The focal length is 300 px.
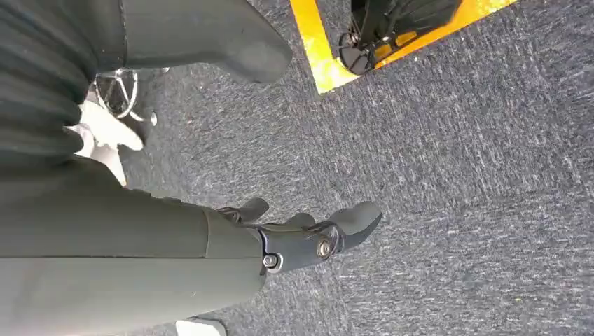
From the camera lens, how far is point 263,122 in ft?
2.576

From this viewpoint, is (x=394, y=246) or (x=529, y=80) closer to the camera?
(x=529, y=80)

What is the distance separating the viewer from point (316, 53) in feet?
2.196

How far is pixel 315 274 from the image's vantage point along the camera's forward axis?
2.495ft

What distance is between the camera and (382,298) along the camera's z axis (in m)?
0.664

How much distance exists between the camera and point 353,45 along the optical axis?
55.0cm

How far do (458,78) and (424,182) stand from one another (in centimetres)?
19.4

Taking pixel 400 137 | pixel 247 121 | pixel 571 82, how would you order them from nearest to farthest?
pixel 571 82 < pixel 400 137 < pixel 247 121

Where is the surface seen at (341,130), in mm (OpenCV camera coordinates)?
(95, -87, 662)

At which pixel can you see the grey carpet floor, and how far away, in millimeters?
[476, 176], 525 millimeters

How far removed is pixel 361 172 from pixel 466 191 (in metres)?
0.202

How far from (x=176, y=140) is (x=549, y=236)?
0.986m

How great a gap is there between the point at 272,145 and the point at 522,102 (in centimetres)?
52.3

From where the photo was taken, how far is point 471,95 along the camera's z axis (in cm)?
51.1

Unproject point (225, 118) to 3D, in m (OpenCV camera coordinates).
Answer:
(-0.206, -0.147, 0.862)

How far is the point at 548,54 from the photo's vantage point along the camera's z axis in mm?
447

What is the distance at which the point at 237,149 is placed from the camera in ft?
2.808

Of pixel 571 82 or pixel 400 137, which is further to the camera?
pixel 400 137
